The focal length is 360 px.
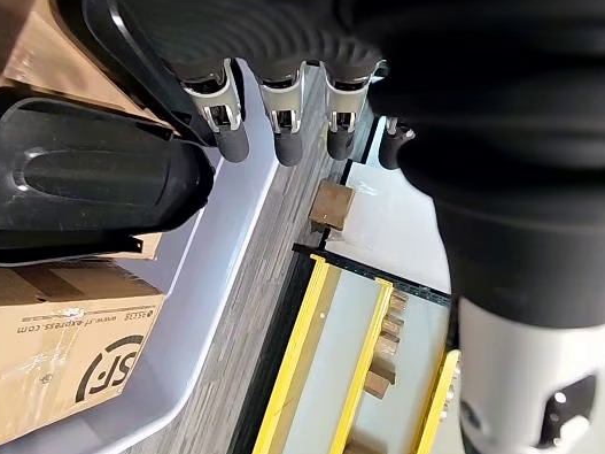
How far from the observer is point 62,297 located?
31.4 cm

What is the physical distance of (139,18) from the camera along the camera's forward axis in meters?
0.08

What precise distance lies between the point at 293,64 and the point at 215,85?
4.8 centimetres

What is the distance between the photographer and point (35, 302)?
0.944 feet

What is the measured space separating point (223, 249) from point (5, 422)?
11.14 inches

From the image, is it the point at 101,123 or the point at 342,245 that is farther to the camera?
the point at 342,245

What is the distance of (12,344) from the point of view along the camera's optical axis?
0.28 m

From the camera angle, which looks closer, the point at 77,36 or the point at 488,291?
the point at 488,291

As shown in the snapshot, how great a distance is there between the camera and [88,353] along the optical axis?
34.9 cm

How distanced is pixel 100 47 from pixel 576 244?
0.37 m

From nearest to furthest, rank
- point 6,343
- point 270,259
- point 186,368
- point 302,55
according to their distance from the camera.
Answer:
point 302,55 < point 6,343 < point 186,368 < point 270,259

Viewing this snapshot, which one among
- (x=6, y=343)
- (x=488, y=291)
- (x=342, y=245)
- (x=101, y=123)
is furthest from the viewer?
(x=342, y=245)

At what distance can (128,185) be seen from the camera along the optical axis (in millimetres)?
380

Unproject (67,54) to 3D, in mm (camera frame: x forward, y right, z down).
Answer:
(296, -190, -139)

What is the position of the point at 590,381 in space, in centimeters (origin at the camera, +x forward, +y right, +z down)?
(5.6, 4.6, 2.5)

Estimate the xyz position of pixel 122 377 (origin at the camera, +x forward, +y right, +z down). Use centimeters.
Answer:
(40.5, -20.3, 17.0)

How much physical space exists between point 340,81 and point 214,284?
0.41 meters

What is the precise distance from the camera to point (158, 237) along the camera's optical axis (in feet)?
1.46

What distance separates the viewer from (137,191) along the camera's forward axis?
0.39 metres

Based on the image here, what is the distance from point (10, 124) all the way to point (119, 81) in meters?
0.10

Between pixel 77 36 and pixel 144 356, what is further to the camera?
pixel 144 356

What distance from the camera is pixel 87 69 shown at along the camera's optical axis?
31.4 centimetres
